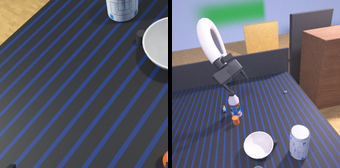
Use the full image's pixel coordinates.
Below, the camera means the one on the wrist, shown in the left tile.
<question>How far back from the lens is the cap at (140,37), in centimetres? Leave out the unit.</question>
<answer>35.6</answer>
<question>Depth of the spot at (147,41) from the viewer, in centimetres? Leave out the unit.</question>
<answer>34.7</answer>
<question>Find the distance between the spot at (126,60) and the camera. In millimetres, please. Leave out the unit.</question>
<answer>366</answer>
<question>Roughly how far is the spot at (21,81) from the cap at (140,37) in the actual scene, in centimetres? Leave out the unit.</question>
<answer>25.1</answer>
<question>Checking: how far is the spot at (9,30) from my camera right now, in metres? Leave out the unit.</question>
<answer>1.487</answer>
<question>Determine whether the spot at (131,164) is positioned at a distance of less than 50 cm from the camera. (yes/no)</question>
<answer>Yes.</answer>
